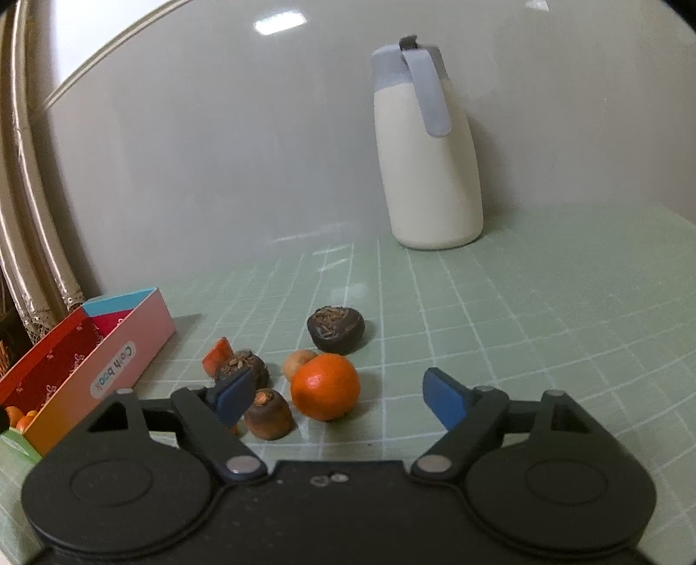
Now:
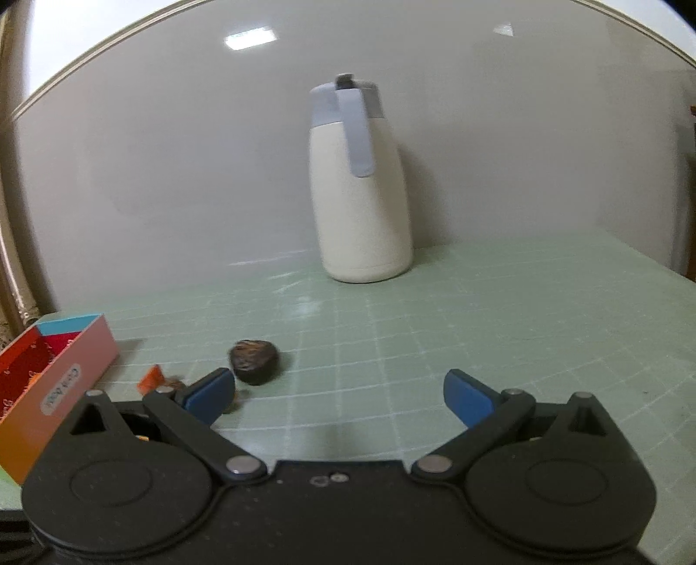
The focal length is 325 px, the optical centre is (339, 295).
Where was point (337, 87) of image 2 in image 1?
[402, 49]
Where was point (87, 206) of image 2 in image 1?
[133, 184]
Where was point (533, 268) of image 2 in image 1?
[602, 237]
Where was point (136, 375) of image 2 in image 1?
[197, 351]
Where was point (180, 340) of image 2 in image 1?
[244, 313]
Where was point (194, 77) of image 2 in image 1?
[241, 48]
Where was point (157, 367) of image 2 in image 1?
[224, 341]
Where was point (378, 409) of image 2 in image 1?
[475, 378]
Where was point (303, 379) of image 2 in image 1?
[389, 349]
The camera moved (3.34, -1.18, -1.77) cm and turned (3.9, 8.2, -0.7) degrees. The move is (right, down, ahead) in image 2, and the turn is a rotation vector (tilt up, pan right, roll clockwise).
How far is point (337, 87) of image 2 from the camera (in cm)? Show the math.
Same point in image 1: (402, 49)
Lens distortion: too large to triangulate
Depth by eye ~ 33.2 cm
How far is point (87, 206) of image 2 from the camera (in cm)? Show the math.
Same point in image 1: (133, 184)
Lens distortion: too large to triangulate
Depth by eye ~ 51.4 cm
